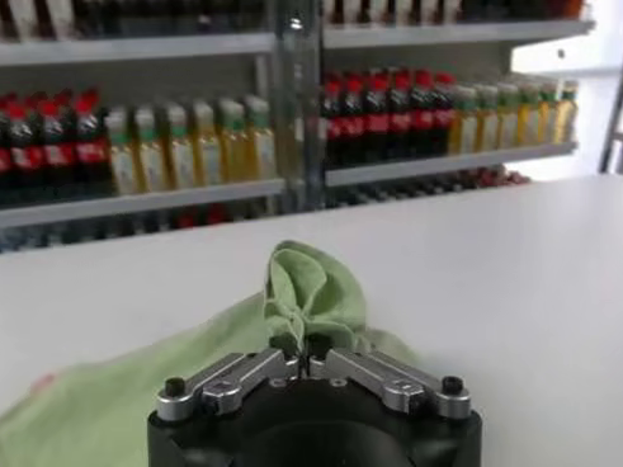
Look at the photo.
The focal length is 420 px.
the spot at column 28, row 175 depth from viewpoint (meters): 0.941
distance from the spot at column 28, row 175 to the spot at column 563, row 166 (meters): 2.238
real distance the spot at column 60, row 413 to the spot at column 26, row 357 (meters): 0.115
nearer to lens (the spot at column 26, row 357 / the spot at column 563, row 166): spot at column 26, row 357
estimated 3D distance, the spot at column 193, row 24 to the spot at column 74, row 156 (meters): 0.431
